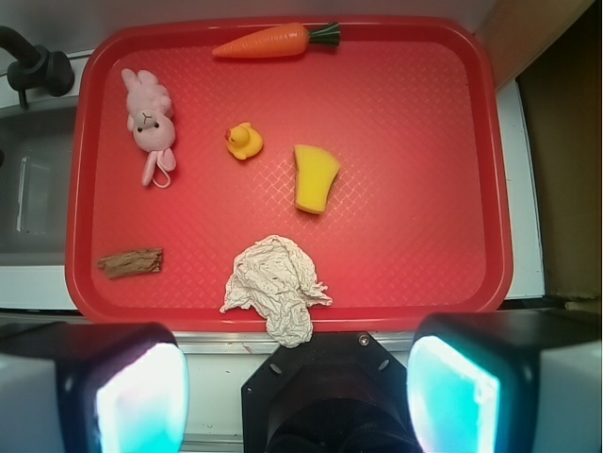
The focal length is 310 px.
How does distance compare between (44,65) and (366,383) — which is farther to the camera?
(44,65)

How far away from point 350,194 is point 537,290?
0.689 feet

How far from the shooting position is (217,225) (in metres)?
0.300

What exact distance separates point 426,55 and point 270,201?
22.4 centimetres

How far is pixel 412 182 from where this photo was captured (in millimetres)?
300

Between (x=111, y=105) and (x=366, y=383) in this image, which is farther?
(x=111, y=105)

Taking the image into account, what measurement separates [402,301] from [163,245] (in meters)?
0.235

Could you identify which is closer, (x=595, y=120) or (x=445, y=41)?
(x=595, y=120)

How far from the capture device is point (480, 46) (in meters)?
0.300

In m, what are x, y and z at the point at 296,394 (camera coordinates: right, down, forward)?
(0.007, 0.122, 0.229)

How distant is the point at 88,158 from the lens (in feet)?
1.007

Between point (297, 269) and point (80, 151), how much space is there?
0.248 m

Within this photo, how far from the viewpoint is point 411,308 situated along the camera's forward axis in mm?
286

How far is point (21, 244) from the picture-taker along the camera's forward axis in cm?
31.2

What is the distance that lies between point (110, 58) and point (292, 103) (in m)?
0.204

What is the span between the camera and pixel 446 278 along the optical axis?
289 mm

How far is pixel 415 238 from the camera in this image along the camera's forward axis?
294 mm

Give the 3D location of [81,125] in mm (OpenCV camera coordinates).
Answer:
(-210, -108, 305)

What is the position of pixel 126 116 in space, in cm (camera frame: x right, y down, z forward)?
(-16.6, -11.9, 31.4)

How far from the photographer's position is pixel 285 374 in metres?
0.269

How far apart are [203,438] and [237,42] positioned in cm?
39.3
